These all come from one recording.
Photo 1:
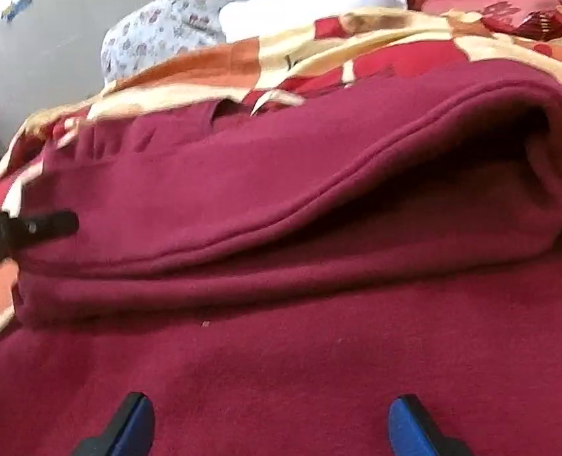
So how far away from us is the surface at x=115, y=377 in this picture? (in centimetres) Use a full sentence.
The distance from the camera to the surface at x=115, y=377 is 15.8 cm.
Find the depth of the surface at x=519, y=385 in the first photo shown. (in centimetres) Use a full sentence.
The distance from the camera to the surface at x=519, y=385 in the first photo shown is 10.0 cm.
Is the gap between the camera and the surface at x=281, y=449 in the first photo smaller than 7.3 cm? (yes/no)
no
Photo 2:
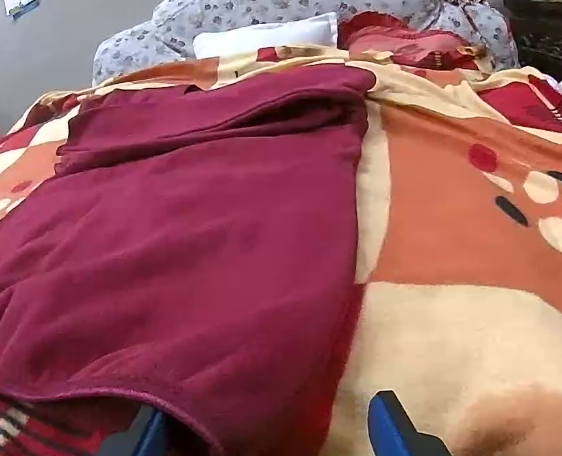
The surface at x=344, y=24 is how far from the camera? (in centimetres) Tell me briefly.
The surface at x=344, y=24 is at a depth of 102.9 cm.
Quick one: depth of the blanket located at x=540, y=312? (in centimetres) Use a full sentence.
The camera is separated from the blanket located at x=540, y=312 by 14.3 cm.
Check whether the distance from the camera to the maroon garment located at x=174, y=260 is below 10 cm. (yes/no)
no
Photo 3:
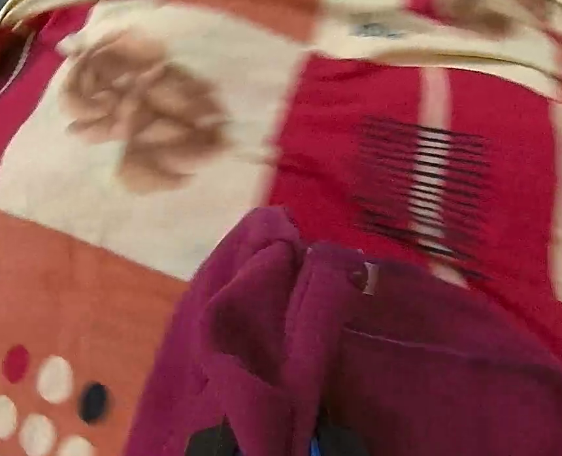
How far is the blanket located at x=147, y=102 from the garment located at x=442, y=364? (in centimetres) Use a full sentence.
Going straight from the blanket located at x=147, y=102 to the garment located at x=442, y=364 covers 30.1 cm.
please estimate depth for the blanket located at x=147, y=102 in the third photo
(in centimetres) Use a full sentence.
The distance between the lens and the blanket located at x=147, y=102 in the third photo is 32.0 cm.
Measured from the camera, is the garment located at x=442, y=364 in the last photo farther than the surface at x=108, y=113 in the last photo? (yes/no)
no
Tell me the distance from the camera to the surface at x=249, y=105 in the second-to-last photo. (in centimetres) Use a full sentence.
The surface at x=249, y=105 in the second-to-last photo lies at roughly 40.3 cm from the camera.
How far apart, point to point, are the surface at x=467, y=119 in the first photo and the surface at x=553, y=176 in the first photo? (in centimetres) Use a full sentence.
The real-world distance between the surface at x=467, y=119 in the first photo and the surface at x=553, y=176 in the first photo is approximately 4.3 cm.
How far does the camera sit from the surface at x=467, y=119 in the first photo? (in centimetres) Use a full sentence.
The range from the camera to the surface at x=467, y=119 in the first photo is 13.7 cm.
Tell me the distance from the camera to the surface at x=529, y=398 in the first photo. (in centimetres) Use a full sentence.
The surface at x=529, y=398 in the first photo sits 9.5 cm from the camera.
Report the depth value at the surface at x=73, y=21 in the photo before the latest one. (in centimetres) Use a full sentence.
The depth of the surface at x=73, y=21 in the photo before the latest one is 135.1 cm.
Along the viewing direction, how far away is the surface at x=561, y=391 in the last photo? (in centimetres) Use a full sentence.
The surface at x=561, y=391 in the last photo appears at a camera distance of 20.9 cm.
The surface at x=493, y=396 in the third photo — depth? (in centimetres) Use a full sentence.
The camera depth at the surface at x=493, y=396 in the third photo is 20.7 cm.
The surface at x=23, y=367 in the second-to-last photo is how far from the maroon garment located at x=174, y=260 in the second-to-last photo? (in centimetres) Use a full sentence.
The actual distance between the maroon garment located at x=174, y=260 in the second-to-last photo and the surface at x=23, y=367 in the second-to-last photo is close to 9.5 cm.
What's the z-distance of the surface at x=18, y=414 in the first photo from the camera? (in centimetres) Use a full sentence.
Along the camera's viewing axis, the surface at x=18, y=414 in the first photo is 15.6 cm out.
